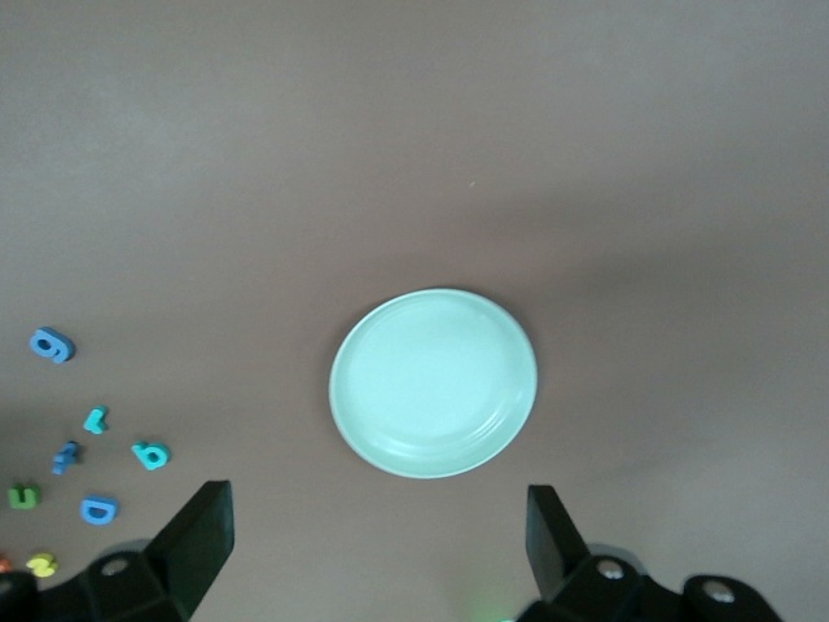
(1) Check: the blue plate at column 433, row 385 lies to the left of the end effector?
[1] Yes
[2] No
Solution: 2
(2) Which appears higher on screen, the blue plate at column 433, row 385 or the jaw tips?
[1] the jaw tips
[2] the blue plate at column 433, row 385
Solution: 2
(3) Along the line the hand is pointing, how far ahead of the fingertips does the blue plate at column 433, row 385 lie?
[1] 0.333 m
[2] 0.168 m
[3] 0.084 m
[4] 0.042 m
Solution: 1
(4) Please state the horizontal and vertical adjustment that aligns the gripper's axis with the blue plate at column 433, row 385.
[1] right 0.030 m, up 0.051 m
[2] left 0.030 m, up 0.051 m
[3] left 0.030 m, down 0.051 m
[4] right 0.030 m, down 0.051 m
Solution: 4
